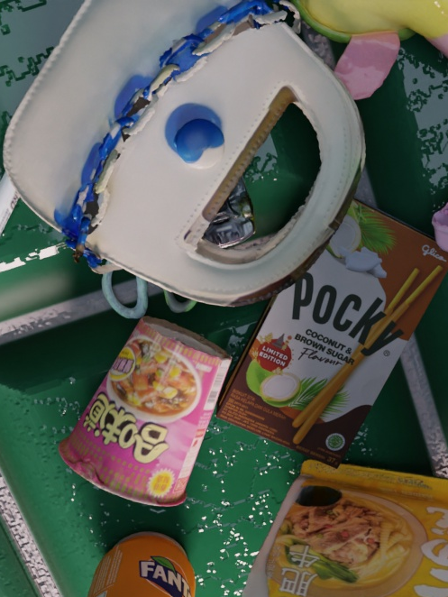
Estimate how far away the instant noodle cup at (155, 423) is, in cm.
58.7
